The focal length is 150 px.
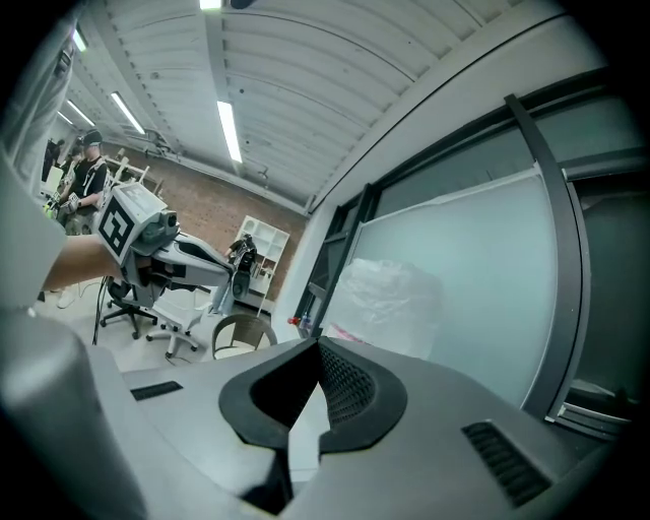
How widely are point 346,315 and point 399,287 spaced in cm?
11.8

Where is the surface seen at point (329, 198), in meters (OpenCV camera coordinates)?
(0.119, -1.128, 2.688)

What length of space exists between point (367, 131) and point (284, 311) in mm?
2767

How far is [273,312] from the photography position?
123.58 inches

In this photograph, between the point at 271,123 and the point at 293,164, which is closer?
the point at 271,123

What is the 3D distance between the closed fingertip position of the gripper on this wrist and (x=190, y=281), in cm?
16.8

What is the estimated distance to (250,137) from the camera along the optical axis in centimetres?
199.7

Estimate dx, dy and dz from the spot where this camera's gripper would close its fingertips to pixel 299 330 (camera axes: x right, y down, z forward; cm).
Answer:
(-35.6, 101.3, 209.7)

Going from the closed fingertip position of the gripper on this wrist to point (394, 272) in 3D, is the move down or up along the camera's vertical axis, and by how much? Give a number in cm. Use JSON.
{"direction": "up", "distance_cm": 3.1}

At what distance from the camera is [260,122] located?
1640 millimetres

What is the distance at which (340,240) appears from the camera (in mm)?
2085

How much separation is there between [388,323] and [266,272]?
319.3 cm

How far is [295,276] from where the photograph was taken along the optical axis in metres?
2.523

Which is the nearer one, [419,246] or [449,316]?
[449,316]

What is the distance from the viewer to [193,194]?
9.388ft

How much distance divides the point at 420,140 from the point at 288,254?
324.3 cm

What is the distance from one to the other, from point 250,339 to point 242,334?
0.090 meters

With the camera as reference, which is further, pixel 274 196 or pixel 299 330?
pixel 274 196

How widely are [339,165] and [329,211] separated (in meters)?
0.849

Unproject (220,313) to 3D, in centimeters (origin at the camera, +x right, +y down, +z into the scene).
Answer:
(-187.8, 97.5, 245.2)

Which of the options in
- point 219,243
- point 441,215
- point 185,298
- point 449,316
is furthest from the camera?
point 219,243

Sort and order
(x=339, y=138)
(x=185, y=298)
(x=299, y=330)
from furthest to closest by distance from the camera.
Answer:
(x=299, y=330), (x=339, y=138), (x=185, y=298)

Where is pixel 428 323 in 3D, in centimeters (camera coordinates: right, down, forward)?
(19.1, 11.5, 23.7)

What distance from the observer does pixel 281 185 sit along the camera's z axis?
334.7 centimetres

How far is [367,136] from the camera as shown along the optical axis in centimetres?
137.1

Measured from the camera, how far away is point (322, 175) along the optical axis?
2.483m

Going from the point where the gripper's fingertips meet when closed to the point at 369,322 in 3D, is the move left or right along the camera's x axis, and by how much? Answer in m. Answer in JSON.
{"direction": "right", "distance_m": 0.090}
